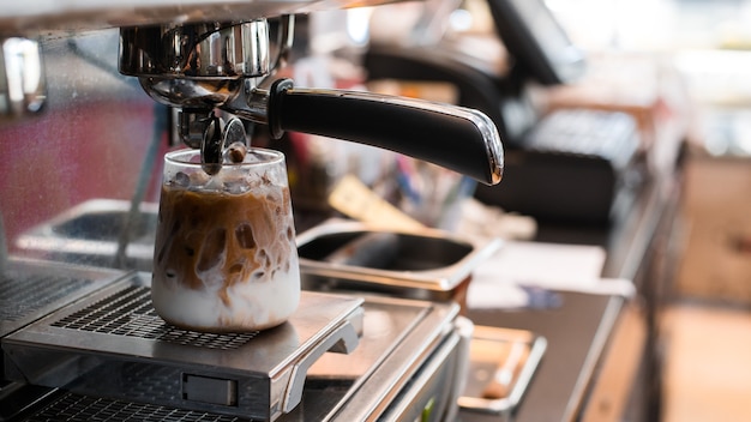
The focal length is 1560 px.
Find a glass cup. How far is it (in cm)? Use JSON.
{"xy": [226, 243], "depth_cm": 82.7}
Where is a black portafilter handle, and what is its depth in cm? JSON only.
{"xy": [392, 127], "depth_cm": 81.0}
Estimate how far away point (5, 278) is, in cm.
88.3
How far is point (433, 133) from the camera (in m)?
0.798
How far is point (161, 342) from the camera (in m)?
0.822
